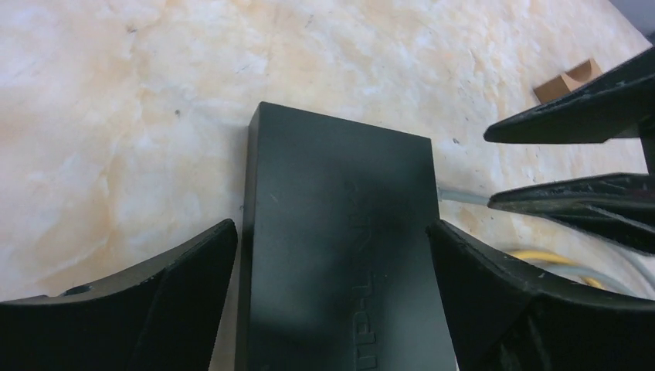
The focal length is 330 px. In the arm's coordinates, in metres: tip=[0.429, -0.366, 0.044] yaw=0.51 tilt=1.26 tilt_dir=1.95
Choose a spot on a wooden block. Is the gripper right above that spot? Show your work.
Wooden block: at (585, 71)
Where the gripper would land: (332, 229)
Error right in the image ≈ 0.265 m
Error up in the image ≈ 0.181 m
Image right, in the arm's axes = (cos(yaw), sin(yaw)) = (cos(0.51), sin(0.51)) = (0.873, 0.488)
Image up, in the arm's axes = (-sin(yaw), cos(yaw)) = (-0.488, 0.873)
Move = error right * image right + error up * image up = 0.265 * (0.873, 0.488) + 0.181 * (-0.488, 0.873) = (0.143, 0.287) m
Goal = tip + move = (0.429, -0.366) + (0.143, 0.287) = (0.572, -0.079) m
Distance to move = sqrt(0.143^2 + 0.287^2) = 0.321 m
Lined up (within 0.02 m)? 0.321 >= 0.02, so no
